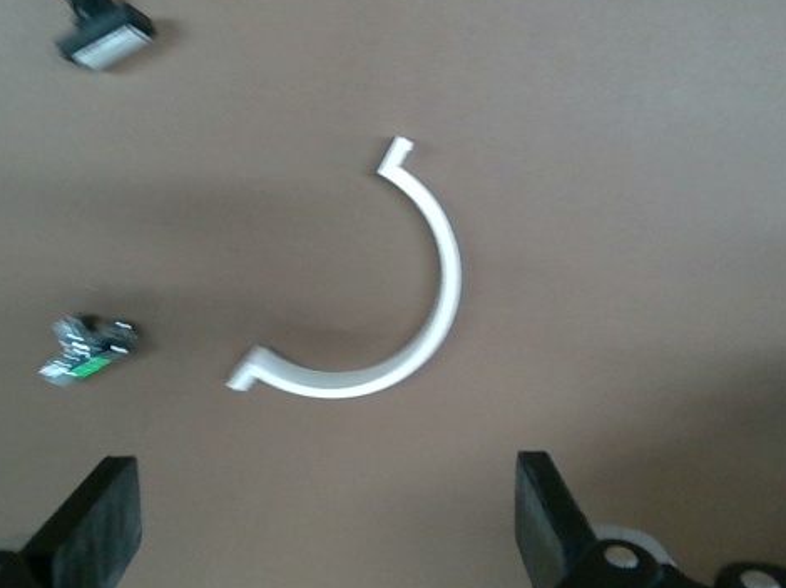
Q: how far to the white C-shaped strip from the fingertips
(in mm) Return JSON.
A: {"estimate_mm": 262}
